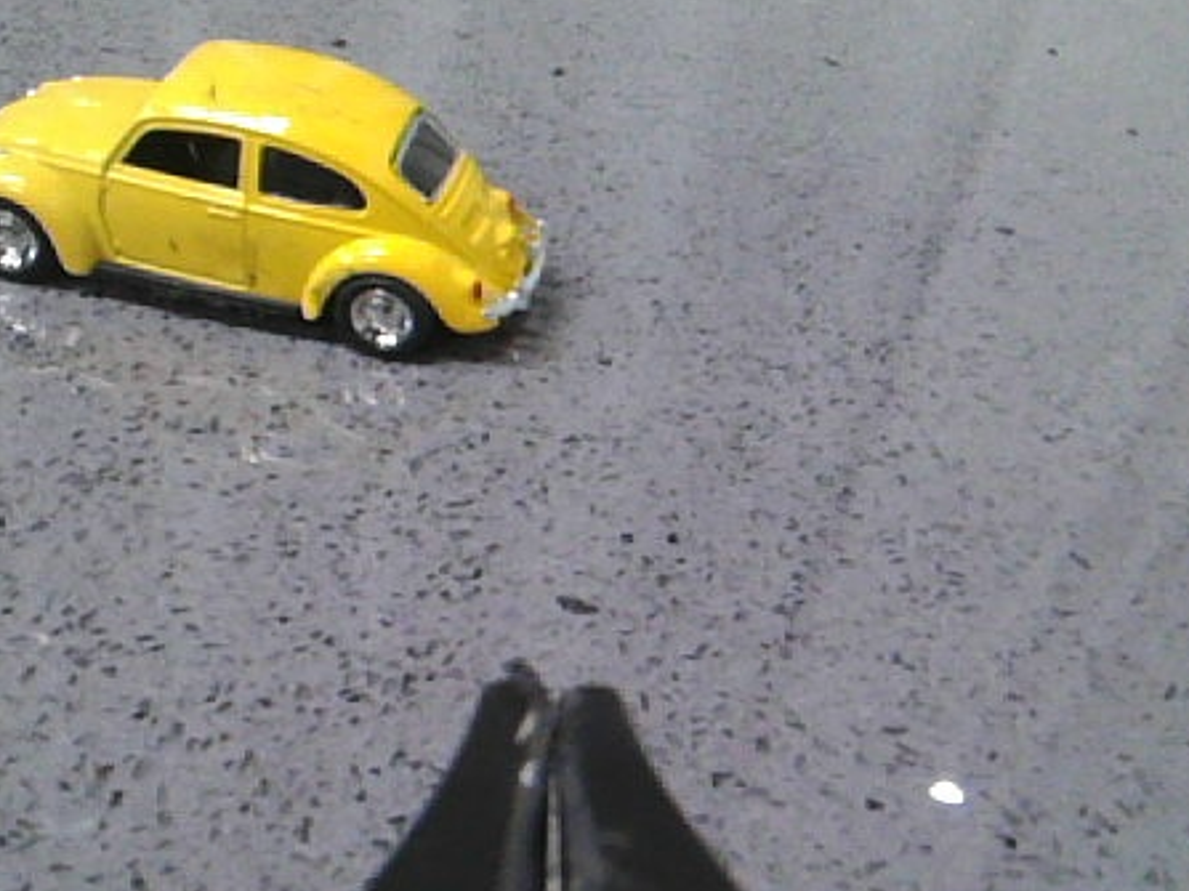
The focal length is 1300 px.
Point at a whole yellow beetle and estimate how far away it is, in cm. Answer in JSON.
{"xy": [243, 195], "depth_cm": 22.6}
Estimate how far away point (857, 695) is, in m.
0.188
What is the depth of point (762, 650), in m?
0.193
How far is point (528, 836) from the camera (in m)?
0.086
